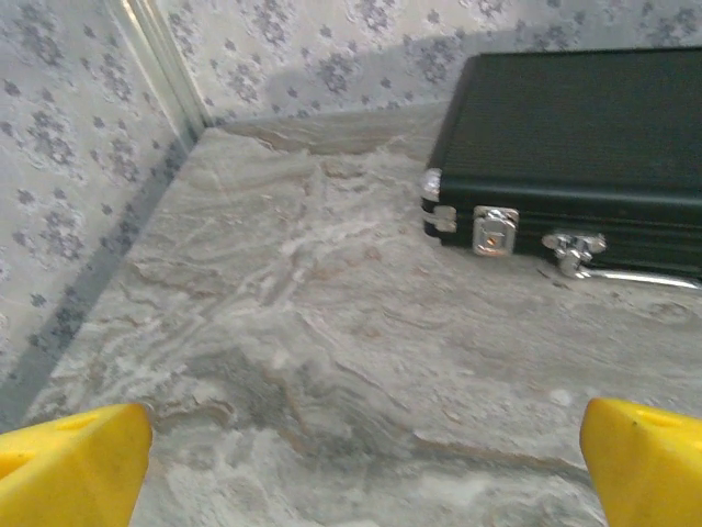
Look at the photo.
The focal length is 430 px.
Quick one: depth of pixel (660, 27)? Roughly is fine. around 17 in
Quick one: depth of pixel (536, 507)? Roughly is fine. around 8 in
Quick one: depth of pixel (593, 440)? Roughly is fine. around 4 in
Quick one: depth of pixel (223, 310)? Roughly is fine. around 13 in
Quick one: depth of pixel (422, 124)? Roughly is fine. around 18 in
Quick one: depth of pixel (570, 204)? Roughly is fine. around 10 in
